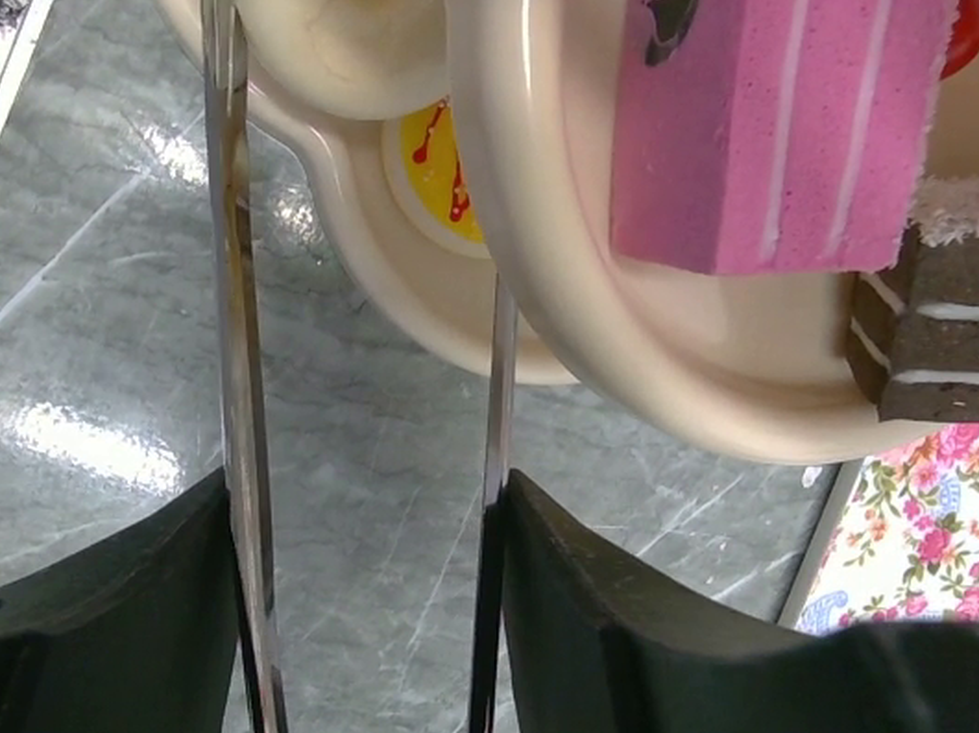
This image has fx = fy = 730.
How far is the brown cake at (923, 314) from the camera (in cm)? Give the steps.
Physical size ≈ 3.9 cm
Opposite edges: (923, 183), (923, 420)
Size in pixels = 420 - 183 = 237 px
Depth = focal length × physical size / size in pixels = 730 × 3.9 / 237 = 12.0 cm
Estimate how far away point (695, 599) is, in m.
0.083
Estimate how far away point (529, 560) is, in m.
0.110
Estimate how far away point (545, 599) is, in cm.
9.7
